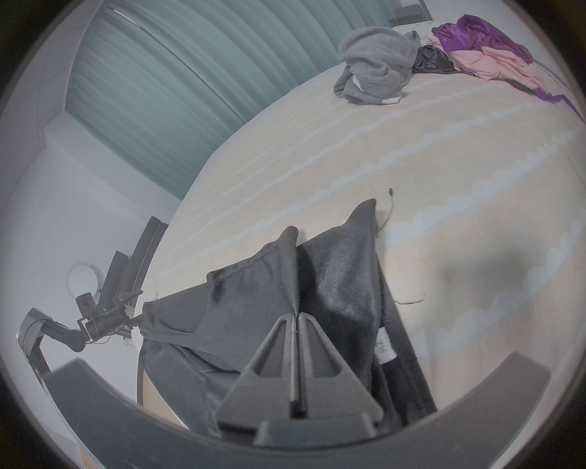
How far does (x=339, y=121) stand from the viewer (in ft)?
0.739

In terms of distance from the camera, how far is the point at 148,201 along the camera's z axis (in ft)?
5.569

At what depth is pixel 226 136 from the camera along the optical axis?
137.4 cm

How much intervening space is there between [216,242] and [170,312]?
0.523ft

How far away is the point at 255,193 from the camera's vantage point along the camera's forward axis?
0.855 feet

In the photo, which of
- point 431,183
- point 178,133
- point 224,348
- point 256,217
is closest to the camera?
point 431,183

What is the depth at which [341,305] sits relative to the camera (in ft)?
0.295

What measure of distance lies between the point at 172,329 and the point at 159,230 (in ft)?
7.548

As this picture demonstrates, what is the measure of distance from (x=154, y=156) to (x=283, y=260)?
2.415 metres

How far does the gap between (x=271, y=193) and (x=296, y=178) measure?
45mm

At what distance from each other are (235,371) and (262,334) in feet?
0.189

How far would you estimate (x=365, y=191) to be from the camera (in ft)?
0.448

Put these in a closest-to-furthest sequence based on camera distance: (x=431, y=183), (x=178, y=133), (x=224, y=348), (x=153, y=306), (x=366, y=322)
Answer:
(x=366, y=322) → (x=431, y=183) → (x=224, y=348) → (x=153, y=306) → (x=178, y=133)

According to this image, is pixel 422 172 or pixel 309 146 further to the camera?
pixel 309 146

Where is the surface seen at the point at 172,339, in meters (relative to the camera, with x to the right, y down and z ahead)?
(-0.185, 0.162, 0.178)

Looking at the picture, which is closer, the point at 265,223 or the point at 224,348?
the point at 224,348

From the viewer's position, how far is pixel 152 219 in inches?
67.59

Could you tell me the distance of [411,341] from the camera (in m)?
0.068

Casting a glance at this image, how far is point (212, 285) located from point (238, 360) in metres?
0.097

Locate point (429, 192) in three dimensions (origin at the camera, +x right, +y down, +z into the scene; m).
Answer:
(0.109, -0.034, 0.099)

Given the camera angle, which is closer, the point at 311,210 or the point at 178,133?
the point at 311,210

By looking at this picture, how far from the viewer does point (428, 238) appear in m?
0.089

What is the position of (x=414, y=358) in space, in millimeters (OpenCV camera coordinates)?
(69, 69, 61)
